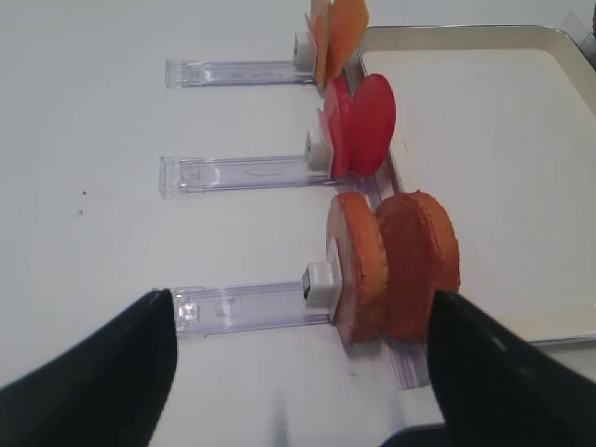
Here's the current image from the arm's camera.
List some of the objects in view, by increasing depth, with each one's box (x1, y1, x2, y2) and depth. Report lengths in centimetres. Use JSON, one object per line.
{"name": "brown round disc", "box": [327, 193, 388, 344], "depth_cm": 26.0}
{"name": "brown round disc", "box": [375, 191, 460, 343], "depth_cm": 27.2}
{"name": "clear plastic rail", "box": [172, 282, 429, 389], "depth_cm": 32.9}
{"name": "red oval disc", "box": [348, 74, 396, 176], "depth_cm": 35.8}
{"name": "red oval disc", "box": [323, 75, 351, 178], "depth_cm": 36.2}
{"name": "clear plastic rail", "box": [159, 156, 338, 196], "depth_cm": 40.0}
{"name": "beige tray", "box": [347, 26, 596, 344], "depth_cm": 46.1}
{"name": "clear plastic rail", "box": [165, 60, 315, 88], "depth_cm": 47.8}

